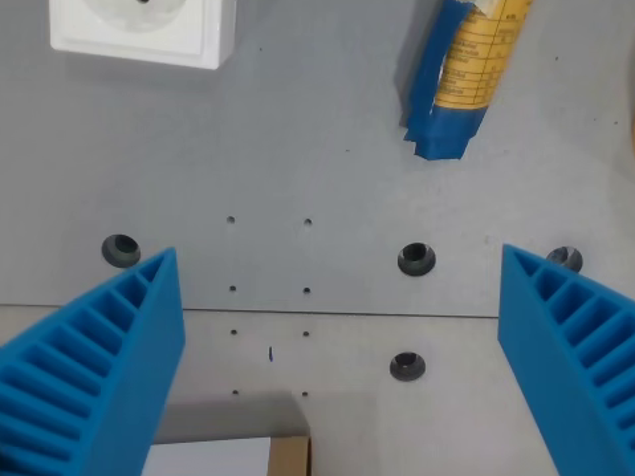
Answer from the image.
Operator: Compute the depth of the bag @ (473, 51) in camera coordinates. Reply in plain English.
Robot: The z-distance from the camera to the bag @ (473, 51) is 307 mm.
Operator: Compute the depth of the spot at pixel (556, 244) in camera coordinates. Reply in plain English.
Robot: The z-distance from the camera to the spot at pixel (556, 244) is 378 mm.
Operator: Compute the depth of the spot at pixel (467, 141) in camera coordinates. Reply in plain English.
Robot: The z-distance from the camera to the spot at pixel (467, 141) is 334 mm.
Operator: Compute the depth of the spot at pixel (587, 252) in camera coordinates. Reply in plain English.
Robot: The z-distance from the camera to the spot at pixel (587, 252) is 379 mm.
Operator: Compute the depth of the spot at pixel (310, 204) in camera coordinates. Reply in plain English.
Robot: The z-distance from the camera to the spot at pixel (310, 204) is 371 mm.
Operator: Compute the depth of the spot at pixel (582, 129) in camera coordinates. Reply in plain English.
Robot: The z-distance from the camera to the spot at pixel (582, 129) is 354 mm.
